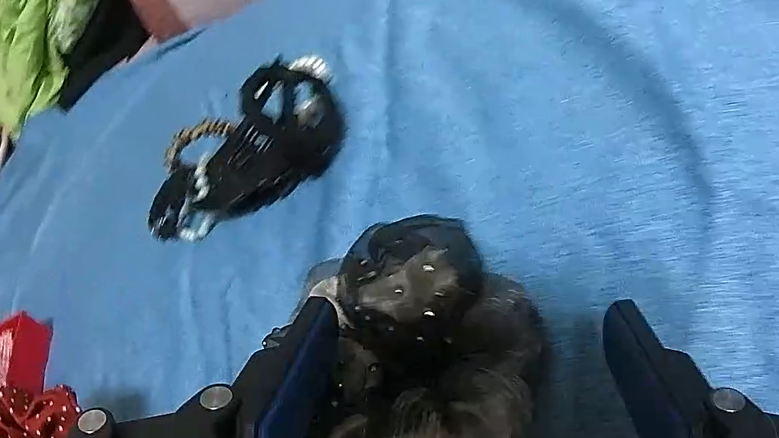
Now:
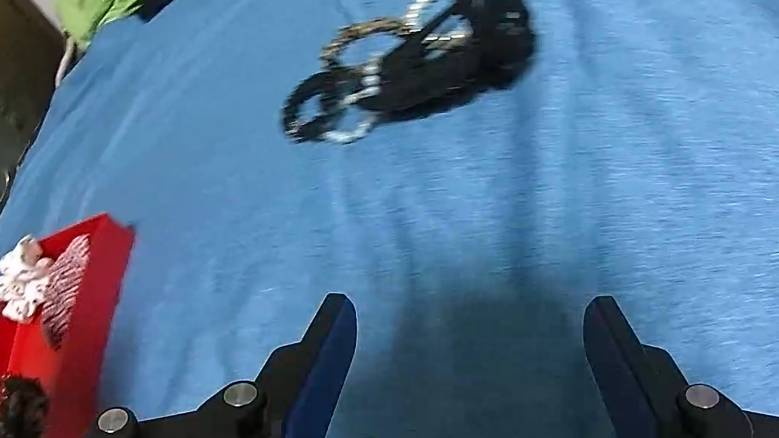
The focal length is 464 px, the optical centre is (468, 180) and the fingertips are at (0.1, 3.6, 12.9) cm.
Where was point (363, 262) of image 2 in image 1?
[200, 356]
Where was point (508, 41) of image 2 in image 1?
[309, 132]
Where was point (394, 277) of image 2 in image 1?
[220, 370]
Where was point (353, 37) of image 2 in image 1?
[185, 141]
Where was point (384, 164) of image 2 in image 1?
[221, 261]
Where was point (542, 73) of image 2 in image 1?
[345, 159]
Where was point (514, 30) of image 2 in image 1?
[313, 120]
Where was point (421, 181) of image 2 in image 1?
[246, 277]
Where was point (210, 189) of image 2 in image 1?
[100, 287]
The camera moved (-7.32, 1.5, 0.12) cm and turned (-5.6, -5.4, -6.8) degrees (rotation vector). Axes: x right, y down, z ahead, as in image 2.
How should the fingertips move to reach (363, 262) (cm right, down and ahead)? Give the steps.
Match in image 1: (200, 356)
Lens distortion: too large to triangulate
Depth by eye ≈ 20.5 cm
Right of the camera ≈ -4.8 cm
Down from the camera ≈ 3.7 cm
Offset = (right, down, depth) - fingertips = (-4.8, 3.7, 20.5) - (0.1, 3.6, 12.9) = (-4.9, 0.1, 7.6) cm
Between the fingers? no
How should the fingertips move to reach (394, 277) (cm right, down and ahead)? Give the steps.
Match in image 1: (220, 370)
Lens distortion: too large to triangulate
Depth by eye ≈ 19.4 cm
Right of the camera ≈ -3.2 cm
Down from the camera ≈ 4.2 cm
Offset = (right, down, depth) - fingertips = (-3.2, 4.2, 19.4) - (0.1, 3.6, 12.9) = (-3.3, 0.6, 6.5) cm
Between the fingers? no
